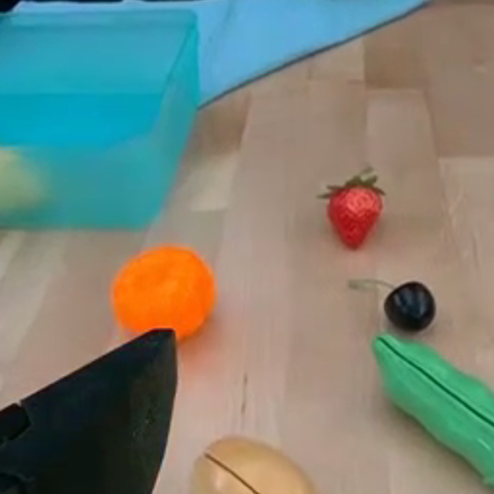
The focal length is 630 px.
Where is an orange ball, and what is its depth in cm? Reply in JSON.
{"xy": [164, 278], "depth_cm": 30.2}
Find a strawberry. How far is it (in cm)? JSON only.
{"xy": [354, 199], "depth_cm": 35.8}
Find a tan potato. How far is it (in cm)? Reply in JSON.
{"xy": [251, 489], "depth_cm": 22.1}
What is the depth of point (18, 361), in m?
0.317
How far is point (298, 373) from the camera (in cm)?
30.4
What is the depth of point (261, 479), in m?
0.223
